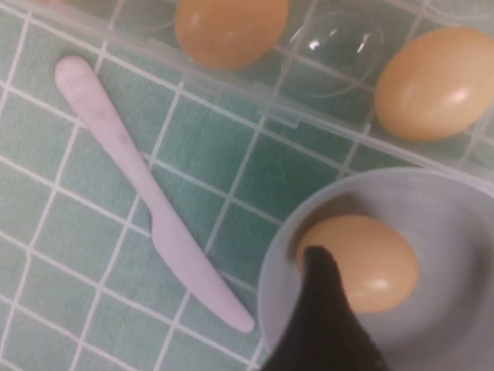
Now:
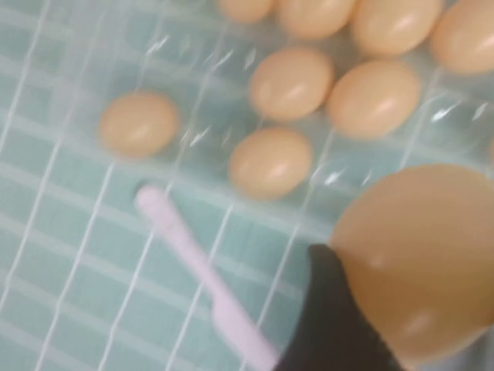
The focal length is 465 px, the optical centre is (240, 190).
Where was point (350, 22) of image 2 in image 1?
out of view
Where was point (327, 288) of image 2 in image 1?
on the gripper
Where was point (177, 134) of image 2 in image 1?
out of view
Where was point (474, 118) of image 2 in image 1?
out of view
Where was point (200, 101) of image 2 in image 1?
out of view
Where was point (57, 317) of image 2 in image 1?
out of view
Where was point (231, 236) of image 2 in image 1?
[176, 130]
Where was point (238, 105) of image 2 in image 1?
out of view
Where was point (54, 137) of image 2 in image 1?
out of view
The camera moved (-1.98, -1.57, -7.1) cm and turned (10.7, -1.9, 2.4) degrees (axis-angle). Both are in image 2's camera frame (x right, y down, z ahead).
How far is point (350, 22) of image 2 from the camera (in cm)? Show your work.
Match in image 1: out of view, so can't triangulate
Depth by eye ~ 30.0 cm
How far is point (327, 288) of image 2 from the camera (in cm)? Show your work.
Match in image 1: it moves with the camera, so can't triangulate
Depth by eye ~ 9.0 cm
